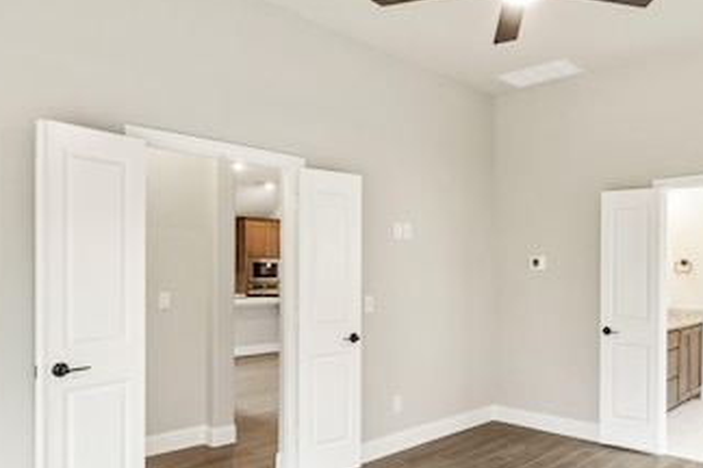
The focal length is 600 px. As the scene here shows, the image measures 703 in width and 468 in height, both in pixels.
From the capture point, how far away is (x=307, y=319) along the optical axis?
416 cm

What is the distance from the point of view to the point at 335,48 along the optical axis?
4.60 meters

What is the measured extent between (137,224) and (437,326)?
2701mm

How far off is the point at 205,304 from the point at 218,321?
19 centimetres

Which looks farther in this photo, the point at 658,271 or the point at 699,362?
the point at 699,362

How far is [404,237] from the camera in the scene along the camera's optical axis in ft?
16.5

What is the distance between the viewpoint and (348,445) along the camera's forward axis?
4311mm

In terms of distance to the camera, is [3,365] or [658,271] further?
[658,271]

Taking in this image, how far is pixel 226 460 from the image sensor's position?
4723 mm

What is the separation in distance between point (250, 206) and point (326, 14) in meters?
7.25

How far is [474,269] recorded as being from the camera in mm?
5549

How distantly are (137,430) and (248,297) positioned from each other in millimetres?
6992

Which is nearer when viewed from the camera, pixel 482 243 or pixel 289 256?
pixel 289 256

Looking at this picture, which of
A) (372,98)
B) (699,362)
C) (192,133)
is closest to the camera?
(192,133)

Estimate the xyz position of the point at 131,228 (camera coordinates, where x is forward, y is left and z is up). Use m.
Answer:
(3.42, 1.11, 0.01)

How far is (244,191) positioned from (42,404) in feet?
26.1

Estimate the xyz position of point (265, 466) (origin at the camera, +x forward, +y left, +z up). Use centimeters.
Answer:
(452, 60, -173)

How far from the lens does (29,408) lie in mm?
3188

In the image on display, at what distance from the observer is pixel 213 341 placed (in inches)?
202

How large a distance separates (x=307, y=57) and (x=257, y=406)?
3782 mm

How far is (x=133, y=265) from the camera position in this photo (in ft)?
11.2

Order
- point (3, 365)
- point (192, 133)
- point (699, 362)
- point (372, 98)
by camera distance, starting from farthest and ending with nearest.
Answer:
point (699, 362), point (372, 98), point (192, 133), point (3, 365)

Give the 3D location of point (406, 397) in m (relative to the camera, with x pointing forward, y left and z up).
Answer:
(4.92, -0.48, -1.37)
